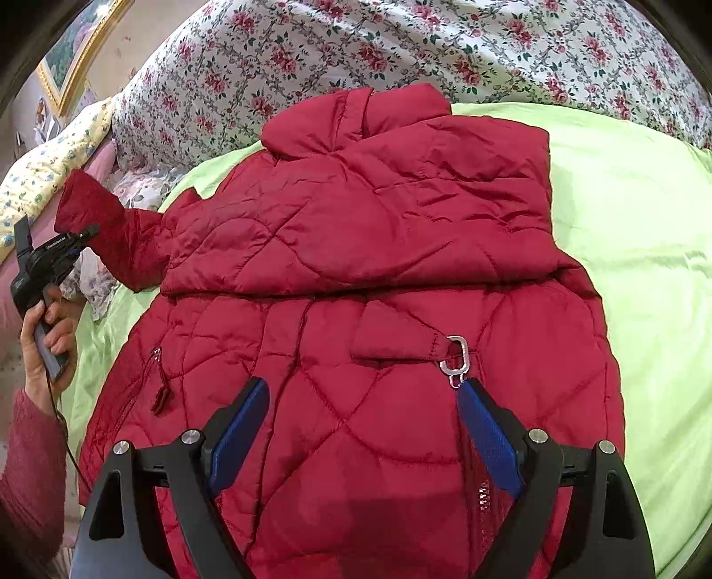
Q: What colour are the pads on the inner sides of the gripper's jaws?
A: Blue
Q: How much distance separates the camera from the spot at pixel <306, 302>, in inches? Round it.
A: 8 inches
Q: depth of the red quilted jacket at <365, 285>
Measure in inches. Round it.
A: 7 inches
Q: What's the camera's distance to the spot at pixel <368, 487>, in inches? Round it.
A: 5 inches
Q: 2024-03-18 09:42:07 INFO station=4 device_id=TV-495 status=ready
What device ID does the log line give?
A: TV-495
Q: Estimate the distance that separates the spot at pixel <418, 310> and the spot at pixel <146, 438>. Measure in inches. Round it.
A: 11 inches
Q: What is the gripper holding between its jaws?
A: Nothing; its jaws are open
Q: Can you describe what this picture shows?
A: A red quilted jacket lies folded on a light green sheet, with two gripper jaws in front of it, floral bedding behind it and a hand holding a black device at the left.
